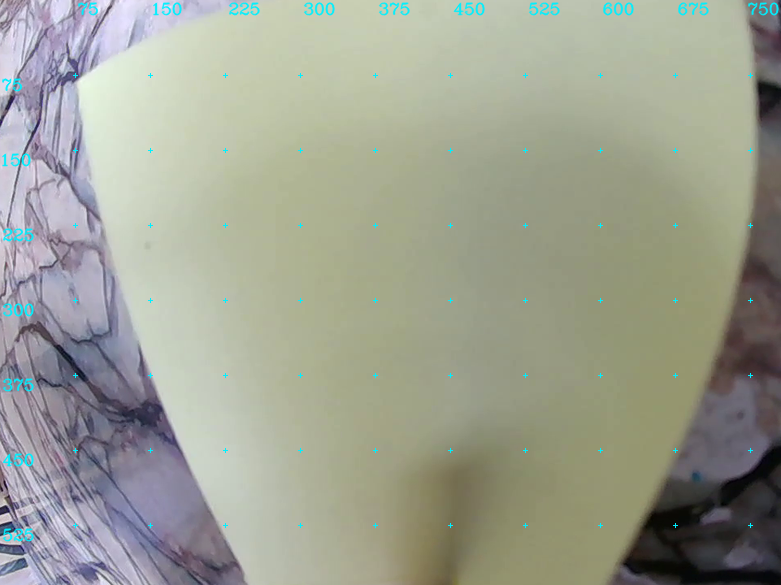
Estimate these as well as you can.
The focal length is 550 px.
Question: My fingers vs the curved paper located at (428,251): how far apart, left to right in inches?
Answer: 0.3 inches to the left

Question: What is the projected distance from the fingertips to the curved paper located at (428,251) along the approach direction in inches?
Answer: 0.7 inches

